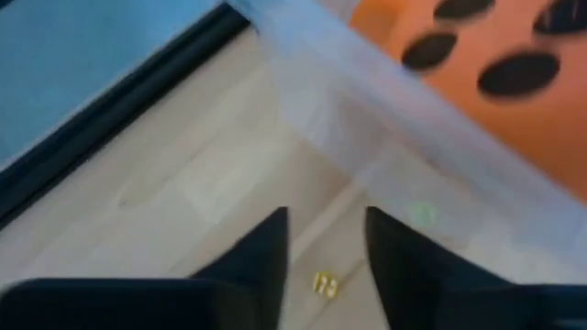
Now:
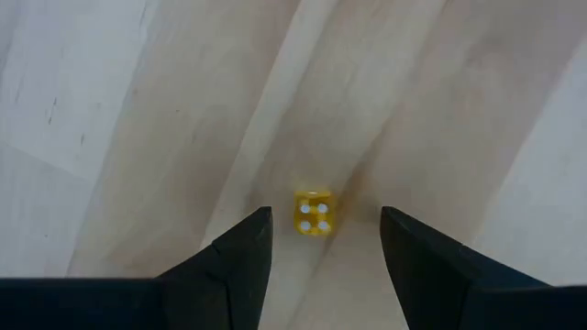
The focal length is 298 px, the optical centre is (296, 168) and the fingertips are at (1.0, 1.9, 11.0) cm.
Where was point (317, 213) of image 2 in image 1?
[328, 285]
